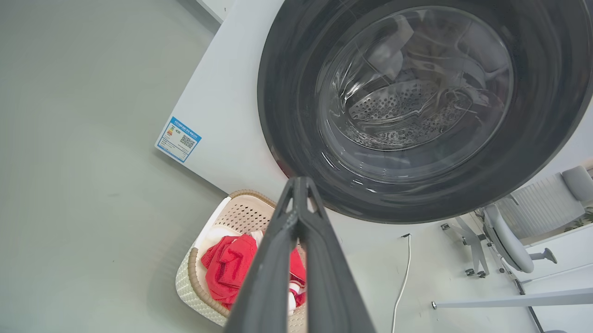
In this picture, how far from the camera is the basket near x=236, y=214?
51.7cm
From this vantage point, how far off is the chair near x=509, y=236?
171.4cm
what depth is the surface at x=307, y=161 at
42.9cm
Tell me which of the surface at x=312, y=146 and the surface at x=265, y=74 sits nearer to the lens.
the surface at x=265, y=74
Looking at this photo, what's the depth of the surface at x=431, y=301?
114.3cm
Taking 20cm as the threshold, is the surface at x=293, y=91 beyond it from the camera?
yes
